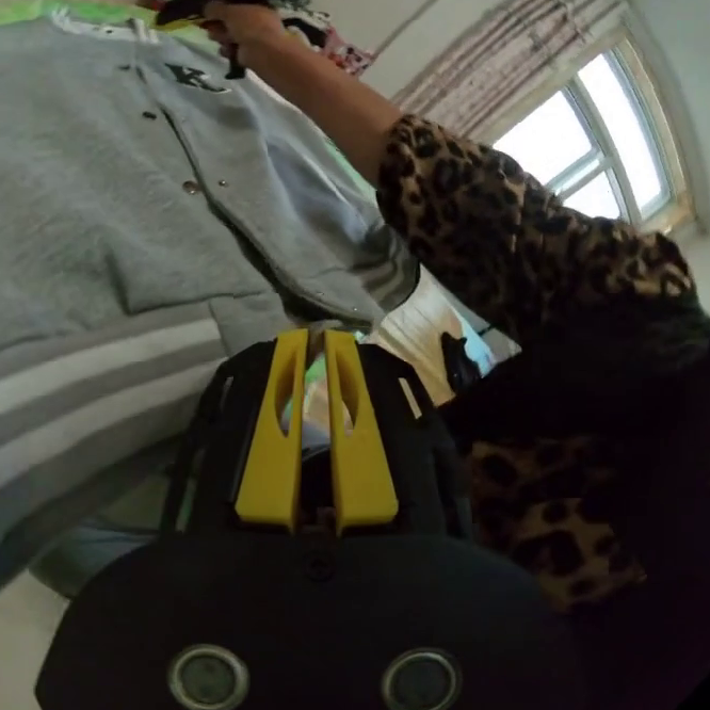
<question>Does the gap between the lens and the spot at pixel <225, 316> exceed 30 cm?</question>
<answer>No.</answer>
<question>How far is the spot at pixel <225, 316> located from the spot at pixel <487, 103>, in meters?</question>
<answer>2.43 m.</answer>
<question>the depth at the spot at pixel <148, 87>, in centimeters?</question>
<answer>21 cm.</answer>
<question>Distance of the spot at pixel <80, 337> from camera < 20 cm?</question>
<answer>Yes.</answer>
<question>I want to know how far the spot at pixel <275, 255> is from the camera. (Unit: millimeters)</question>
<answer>216 mm.</answer>
